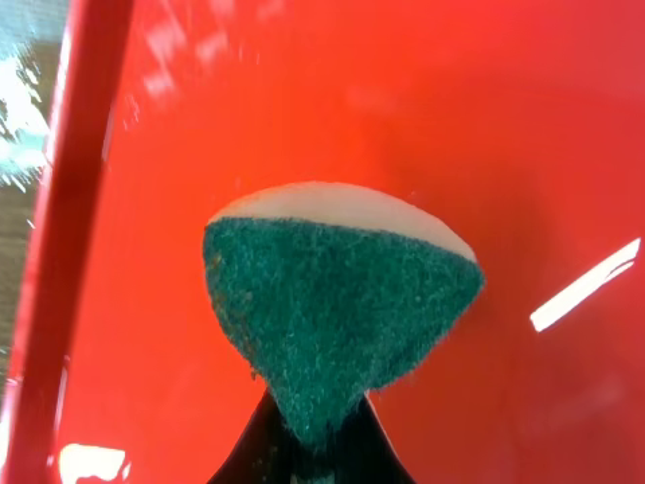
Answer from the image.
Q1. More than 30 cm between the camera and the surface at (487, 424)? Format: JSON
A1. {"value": false}

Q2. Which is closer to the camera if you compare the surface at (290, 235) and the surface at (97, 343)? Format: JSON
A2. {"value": "surface at (290, 235)"}

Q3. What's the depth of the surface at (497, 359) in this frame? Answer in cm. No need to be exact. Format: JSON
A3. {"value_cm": 18}

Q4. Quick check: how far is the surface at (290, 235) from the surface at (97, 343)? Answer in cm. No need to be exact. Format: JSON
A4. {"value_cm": 12}

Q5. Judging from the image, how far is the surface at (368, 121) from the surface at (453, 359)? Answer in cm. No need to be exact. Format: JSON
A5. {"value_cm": 10}

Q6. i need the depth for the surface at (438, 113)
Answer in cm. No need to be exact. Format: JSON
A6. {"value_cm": 17}

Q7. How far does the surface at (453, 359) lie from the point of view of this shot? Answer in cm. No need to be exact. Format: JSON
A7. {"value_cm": 18}

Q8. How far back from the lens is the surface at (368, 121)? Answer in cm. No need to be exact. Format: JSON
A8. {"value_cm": 17}

